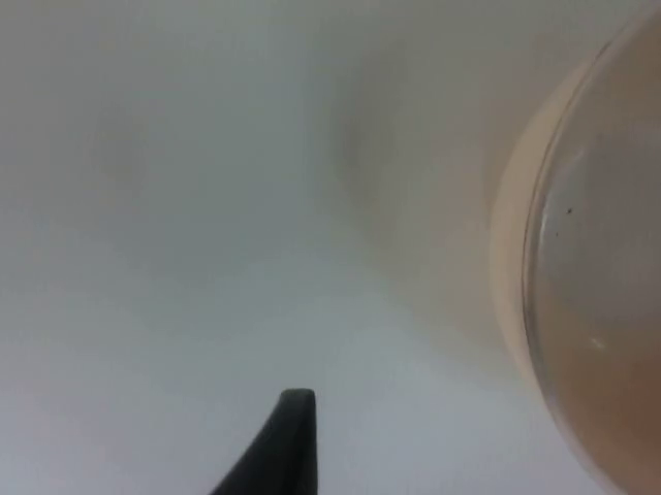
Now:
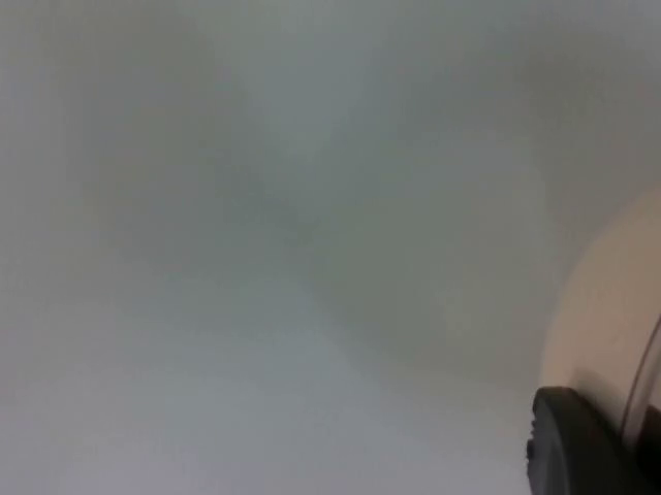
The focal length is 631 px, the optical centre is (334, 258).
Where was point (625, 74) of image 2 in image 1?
out of view
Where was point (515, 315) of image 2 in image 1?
out of view
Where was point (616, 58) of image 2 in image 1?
out of view
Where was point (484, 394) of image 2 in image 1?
out of view
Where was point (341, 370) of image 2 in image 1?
out of view
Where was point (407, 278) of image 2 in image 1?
out of view
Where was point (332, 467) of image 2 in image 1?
out of view
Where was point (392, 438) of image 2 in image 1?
out of view
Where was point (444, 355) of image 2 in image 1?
out of view
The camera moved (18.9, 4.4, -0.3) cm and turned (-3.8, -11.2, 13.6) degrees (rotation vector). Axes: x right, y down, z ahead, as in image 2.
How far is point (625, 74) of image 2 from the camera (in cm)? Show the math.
Match in image 1: out of view, so can't triangulate
Depth ≈ 21.5 cm
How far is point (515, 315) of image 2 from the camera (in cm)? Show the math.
Match in image 1: out of view, so can't triangulate
Depth ≈ 22.7 cm
